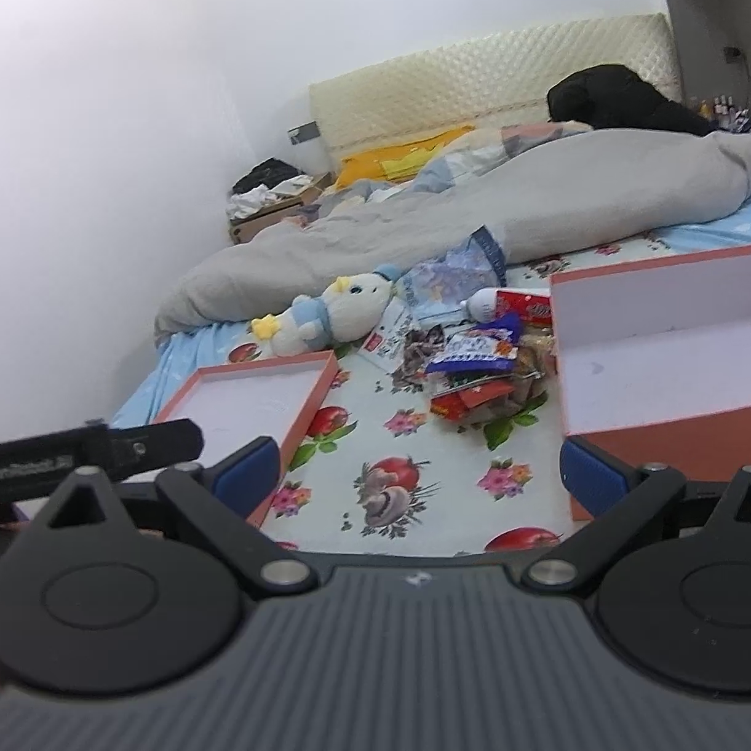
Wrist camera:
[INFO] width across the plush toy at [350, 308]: 9 cm
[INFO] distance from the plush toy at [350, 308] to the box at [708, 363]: 56 cm
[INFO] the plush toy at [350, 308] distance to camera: 76 cm
